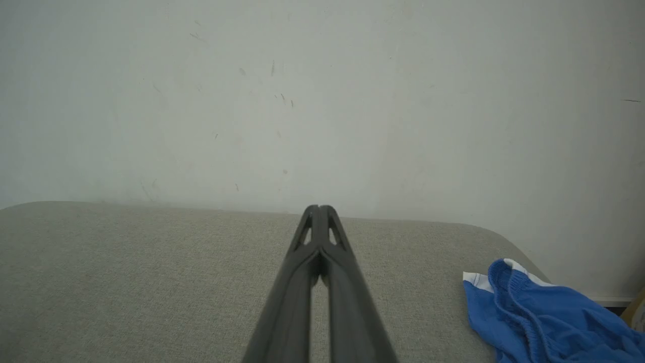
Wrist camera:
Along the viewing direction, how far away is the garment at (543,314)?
About 22.4 cm.
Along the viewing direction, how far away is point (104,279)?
About 30.6 cm.
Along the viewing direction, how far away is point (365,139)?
About 51.7 cm.
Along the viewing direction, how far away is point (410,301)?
About 28.9 cm.
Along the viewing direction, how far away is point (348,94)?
About 48.2 cm.
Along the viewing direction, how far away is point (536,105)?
About 45.2 cm.
